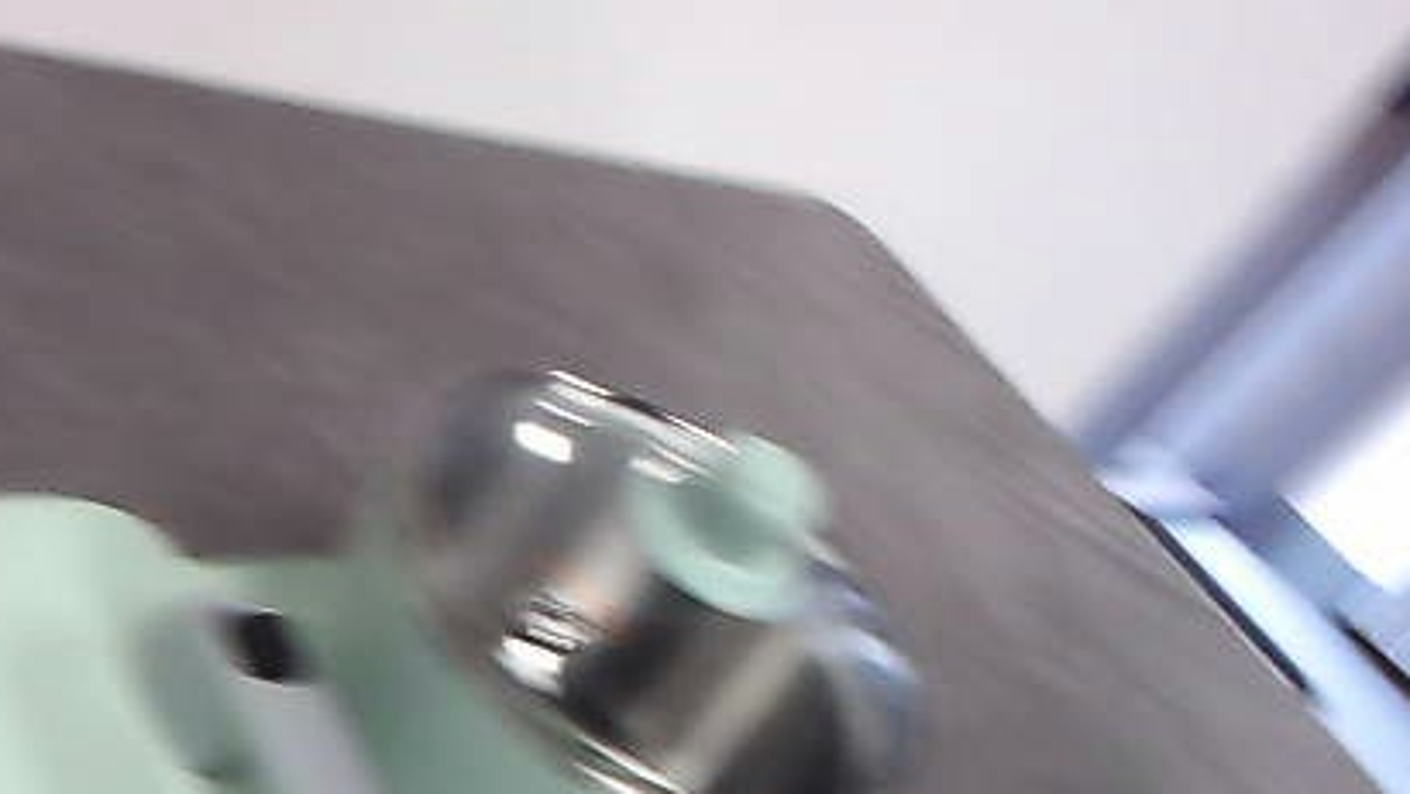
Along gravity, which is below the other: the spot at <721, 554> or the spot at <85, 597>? spot at <85, 597>
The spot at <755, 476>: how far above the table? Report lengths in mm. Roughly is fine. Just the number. 186
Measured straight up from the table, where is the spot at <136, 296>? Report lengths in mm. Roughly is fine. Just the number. 0
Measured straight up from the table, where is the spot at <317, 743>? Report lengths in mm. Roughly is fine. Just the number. 127
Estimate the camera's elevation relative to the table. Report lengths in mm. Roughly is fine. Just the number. 357
